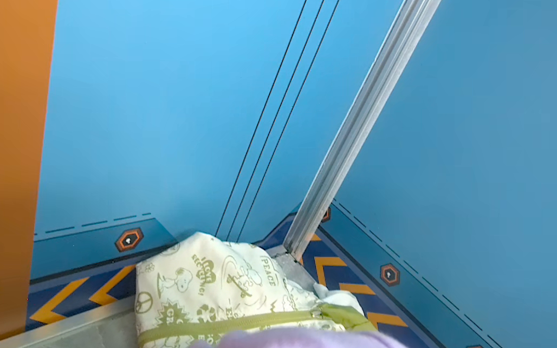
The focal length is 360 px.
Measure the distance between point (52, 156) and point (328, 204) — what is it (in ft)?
1.988

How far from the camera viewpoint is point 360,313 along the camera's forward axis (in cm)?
65.4

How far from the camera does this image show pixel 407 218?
75.5 cm

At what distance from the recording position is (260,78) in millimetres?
550

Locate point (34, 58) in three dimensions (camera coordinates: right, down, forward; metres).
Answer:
(-0.230, -0.102, 0.327)

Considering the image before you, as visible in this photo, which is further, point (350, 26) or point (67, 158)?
point (350, 26)

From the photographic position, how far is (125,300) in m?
0.600

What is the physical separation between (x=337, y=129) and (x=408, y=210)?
211 mm

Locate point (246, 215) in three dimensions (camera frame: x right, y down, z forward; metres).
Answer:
(-0.069, 0.079, 0.742)

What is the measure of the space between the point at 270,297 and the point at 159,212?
8.50 inches

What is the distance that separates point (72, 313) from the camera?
55.0 centimetres

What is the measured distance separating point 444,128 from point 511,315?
319 millimetres

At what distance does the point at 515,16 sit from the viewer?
613mm

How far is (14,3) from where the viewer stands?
0.294 meters

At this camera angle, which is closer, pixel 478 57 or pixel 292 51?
pixel 292 51

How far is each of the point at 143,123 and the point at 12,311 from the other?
0.303m

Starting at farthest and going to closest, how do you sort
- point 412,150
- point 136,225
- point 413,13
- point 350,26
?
1. point 412,150
2. point 413,13
3. point 350,26
4. point 136,225

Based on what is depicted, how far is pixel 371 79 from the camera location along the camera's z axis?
749mm

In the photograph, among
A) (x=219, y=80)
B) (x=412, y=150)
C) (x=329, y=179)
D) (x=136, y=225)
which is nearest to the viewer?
(x=219, y=80)

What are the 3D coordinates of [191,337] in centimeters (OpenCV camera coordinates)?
(-12.5, 21.7, 51.0)

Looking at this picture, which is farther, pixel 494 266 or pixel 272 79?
pixel 494 266

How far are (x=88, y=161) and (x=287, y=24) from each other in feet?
1.054

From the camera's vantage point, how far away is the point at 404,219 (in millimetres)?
760
